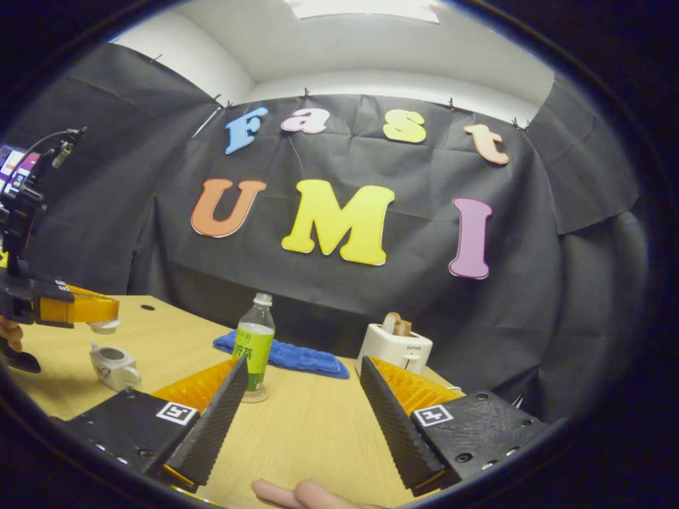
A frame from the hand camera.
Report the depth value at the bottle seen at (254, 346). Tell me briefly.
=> The bottle seen at (254, 346) lies at roughly 28.2 centimeters from the camera.
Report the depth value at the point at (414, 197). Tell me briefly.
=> The point at (414, 197) lies at roughly 71.3 centimeters from the camera.
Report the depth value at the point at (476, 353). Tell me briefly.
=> The point at (476, 353) lies at roughly 56.1 centimeters from the camera.
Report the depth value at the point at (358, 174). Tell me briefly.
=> The point at (358, 174) lies at roughly 76.9 centimeters from the camera.
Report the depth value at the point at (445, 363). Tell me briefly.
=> The point at (445, 363) lies at roughly 58.0 centimeters from the camera.
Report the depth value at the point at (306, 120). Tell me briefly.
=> The point at (306, 120) lies at roughly 88.5 centimeters from the camera.
